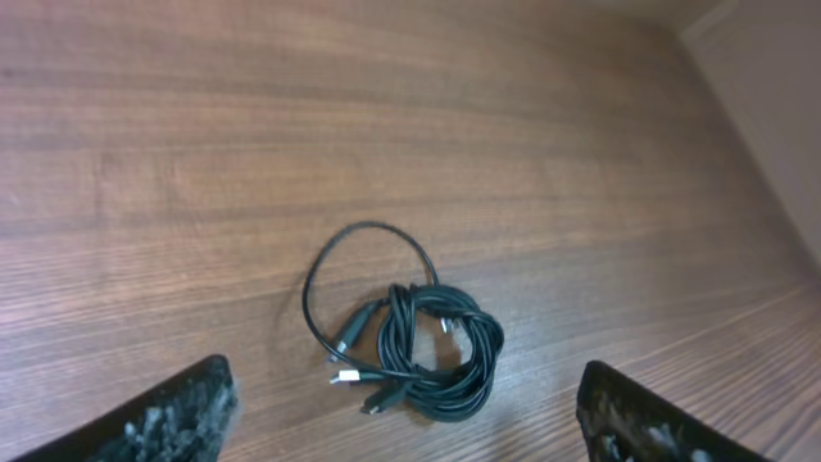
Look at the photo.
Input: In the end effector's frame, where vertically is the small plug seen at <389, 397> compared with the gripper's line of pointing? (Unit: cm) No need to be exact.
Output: 13 down
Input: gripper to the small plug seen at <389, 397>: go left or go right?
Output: left
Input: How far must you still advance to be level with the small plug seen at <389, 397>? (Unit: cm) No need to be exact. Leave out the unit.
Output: 11
